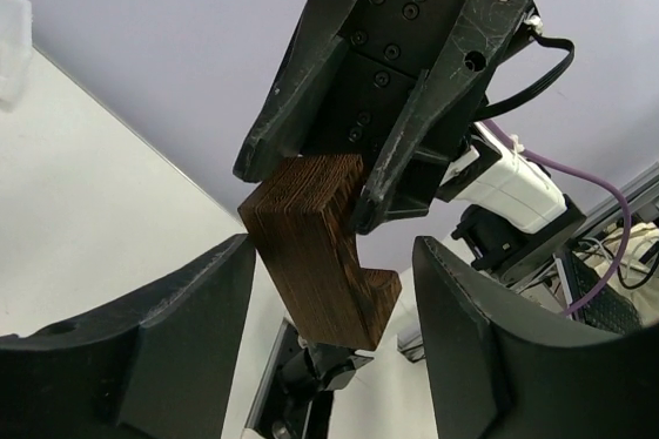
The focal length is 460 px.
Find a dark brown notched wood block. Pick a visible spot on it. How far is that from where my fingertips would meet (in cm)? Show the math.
Where the fingertips would meet: pixel (333, 244), depth ≈ 14.9 cm
Dark brown notched wood block: pixel (340, 302), depth ≈ 13.9 cm
Ahead = object depth - fingertip depth = 13.9 - 14.9 = -1.0 cm
Right of the fingertips ≈ 0.2 cm
Down from the fingertips ≈ 1.6 cm
Distance = √(ahead² + right² + down²) = √((-1.0)² + 0.2² + 1.6²) = 1.9 cm
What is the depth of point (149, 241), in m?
0.65
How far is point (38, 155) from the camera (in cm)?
60.3
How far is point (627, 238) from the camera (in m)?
0.58
